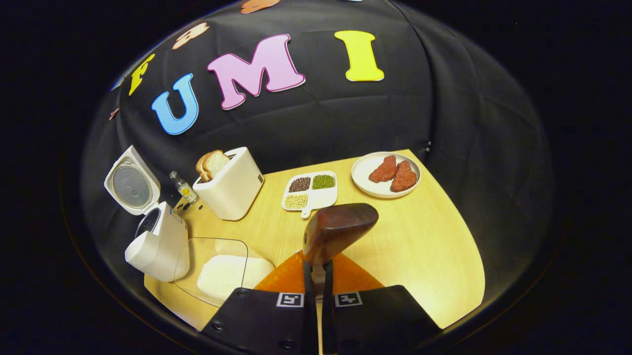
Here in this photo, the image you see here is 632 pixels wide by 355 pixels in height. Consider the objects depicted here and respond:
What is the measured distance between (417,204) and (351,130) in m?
0.416

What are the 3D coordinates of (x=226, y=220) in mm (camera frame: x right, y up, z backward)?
(-289, -145, -437)

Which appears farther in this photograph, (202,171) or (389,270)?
(202,171)

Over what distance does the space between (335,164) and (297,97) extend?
315 millimetres

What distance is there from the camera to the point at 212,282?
22.9cm

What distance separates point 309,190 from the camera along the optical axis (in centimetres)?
45.1

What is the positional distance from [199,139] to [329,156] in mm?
607

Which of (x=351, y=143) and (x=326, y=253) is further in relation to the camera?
(x=351, y=143)

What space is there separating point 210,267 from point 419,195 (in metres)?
0.563

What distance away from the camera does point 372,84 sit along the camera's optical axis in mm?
463

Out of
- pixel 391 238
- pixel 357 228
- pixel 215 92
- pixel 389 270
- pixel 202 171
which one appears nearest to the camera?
pixel 357 228

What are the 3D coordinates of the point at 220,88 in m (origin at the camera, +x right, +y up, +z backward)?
(-0.371, 0.414, -0.425)

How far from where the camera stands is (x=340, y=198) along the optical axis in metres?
0.408

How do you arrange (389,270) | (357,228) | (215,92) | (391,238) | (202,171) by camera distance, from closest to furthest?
(357,228)
(389,270)
(391,238)
(202,171)
(215,92)

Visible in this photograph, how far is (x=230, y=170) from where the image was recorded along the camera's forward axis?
1.282 feet

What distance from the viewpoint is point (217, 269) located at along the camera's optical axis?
0.263 metres

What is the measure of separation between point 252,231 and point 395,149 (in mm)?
688

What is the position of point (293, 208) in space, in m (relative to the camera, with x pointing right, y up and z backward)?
(-0.058, -0.080, -0.403)

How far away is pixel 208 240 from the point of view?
0.264 meters

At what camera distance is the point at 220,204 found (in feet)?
1.243

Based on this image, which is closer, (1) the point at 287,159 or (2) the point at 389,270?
(2) the point at 389,270

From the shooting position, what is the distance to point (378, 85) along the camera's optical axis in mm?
464

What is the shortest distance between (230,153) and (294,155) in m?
0.273
